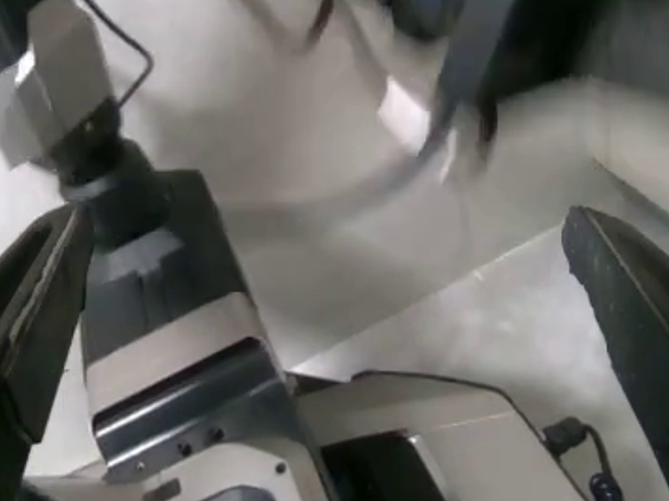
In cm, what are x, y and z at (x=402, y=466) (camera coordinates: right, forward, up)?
(6.4, 60.8, -20.9)

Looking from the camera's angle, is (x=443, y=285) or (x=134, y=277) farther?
(x=443, y=285)

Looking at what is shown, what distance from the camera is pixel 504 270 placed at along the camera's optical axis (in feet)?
3.338

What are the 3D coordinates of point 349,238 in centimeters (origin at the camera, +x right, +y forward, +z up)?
(2.0, 91.9, 1.9)

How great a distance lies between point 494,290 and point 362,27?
476 millimetres

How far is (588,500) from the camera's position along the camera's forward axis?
1.820ft

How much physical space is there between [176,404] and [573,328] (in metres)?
0.648

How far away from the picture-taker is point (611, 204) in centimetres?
93.3

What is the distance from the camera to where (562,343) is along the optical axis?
2.970 ft

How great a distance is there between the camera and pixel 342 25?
2.384 ft

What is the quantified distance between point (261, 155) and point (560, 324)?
0.499 m

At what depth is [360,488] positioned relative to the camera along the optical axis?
0.615 meters

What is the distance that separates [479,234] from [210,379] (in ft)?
2.065

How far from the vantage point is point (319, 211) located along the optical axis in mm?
876

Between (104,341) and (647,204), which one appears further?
(647,204)

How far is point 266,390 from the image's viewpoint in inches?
18.17

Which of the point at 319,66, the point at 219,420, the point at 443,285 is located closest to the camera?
the point at 219,420

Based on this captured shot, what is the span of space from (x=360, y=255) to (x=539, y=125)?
1.034ft

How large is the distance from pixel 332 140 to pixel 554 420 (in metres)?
0.472

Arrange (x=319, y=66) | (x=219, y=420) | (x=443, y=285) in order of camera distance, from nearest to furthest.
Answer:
(x=219, y=420), (x=319, y=66), (x=443, y=285)

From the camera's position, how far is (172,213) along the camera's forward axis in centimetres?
57.8

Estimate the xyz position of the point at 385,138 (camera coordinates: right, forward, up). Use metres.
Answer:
(0.066, 0.831, 0.151)
